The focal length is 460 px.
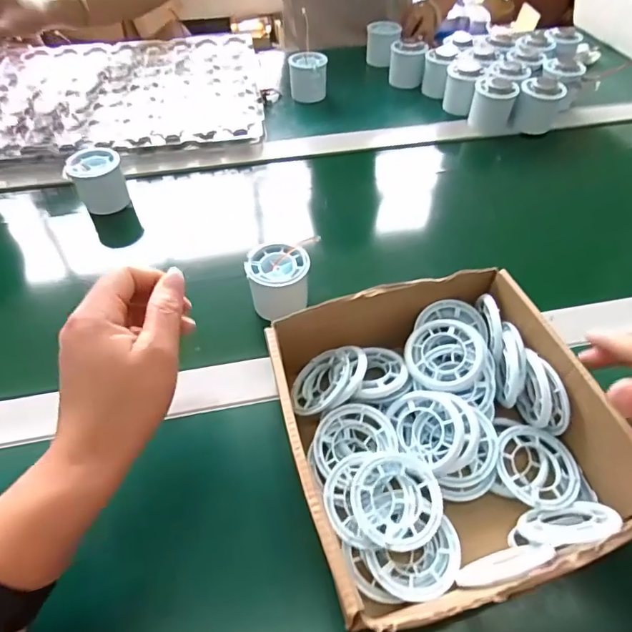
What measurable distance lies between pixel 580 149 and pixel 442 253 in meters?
0.341

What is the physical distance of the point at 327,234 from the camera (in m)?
1.160

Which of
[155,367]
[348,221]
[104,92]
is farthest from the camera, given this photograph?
[348,221]

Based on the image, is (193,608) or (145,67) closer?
(193,608)

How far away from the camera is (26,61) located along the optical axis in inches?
27.43

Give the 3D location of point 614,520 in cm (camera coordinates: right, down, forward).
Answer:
(17.6, 12.0, 27.3)

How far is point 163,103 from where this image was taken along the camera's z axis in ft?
2.027

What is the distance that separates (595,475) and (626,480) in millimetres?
28

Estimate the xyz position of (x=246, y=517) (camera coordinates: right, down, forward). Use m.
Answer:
(-0.061, 0.177, 0.408)

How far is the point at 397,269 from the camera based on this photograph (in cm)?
115.4

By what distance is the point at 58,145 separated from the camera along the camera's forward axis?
0.569 m

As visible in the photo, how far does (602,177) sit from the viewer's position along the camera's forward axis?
0.875m

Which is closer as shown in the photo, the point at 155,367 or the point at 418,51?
the point at 155,367

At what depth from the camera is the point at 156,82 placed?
2.145 feet

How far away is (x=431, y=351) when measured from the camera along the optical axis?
0.351 metres

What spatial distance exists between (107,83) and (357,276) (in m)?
0.706

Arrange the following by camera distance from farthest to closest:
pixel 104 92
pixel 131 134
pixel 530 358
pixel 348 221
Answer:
1. pixel 348 221
2. pixel 104 92
3. pixel 131 134
4. pixel 530 358

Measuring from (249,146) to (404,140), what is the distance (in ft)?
0.774

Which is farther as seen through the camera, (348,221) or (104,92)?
(348,221)

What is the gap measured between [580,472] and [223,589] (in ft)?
0.937

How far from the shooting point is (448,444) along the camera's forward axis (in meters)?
0.314

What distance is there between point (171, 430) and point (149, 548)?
90 mm

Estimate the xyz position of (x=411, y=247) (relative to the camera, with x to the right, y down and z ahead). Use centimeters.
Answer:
(23.0, -16.5, 111.7)
